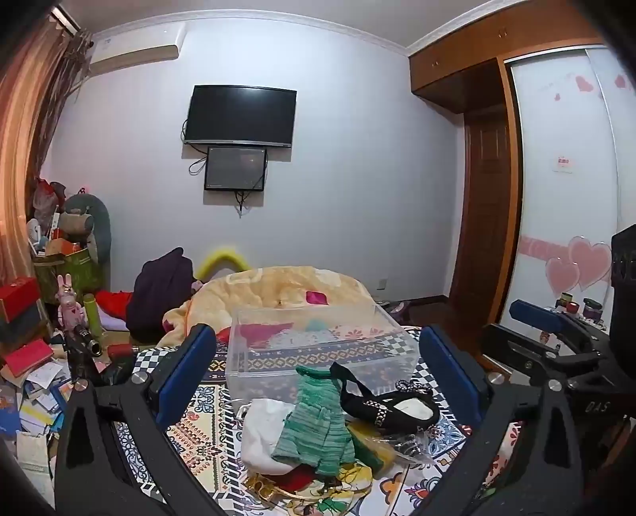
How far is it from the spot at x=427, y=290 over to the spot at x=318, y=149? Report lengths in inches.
Roughly 67.0 in.
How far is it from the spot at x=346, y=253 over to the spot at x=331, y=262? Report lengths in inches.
Roughly 5.5 in.
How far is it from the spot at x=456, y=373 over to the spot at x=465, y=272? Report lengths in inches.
Roughly 98.2 in.
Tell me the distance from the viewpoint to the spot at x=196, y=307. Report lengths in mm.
Roughly 765 mm.
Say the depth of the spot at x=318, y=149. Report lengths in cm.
Roughly 164.9 cm.
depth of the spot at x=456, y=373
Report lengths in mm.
Roughly 73 mm.
